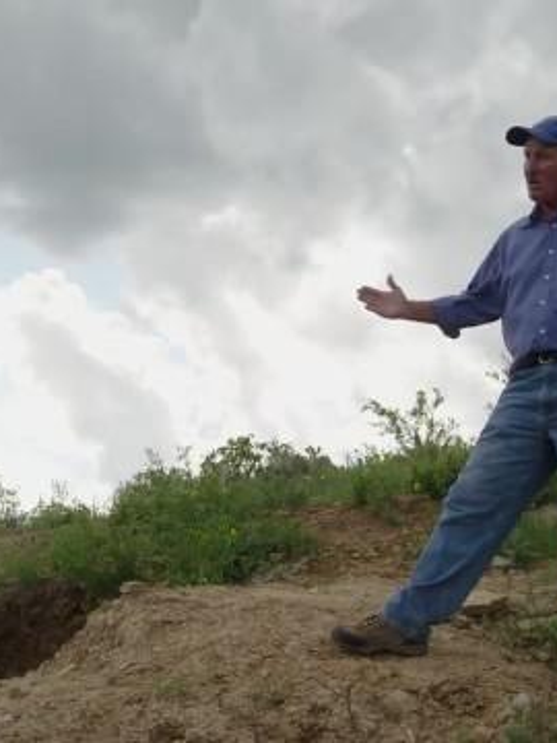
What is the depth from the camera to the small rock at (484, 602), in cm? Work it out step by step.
Edge pixels: (462, 605), (508, 605)
Real size parallel to the image plane ≈ 19.6 cm
Size in the image = 508 − 462 = 46 px
Focal length ≈ 1310 px
Depth = focal length × real size ÷ size in the image = 1310 × 19.6 ÷ 46 = 558.2 cm
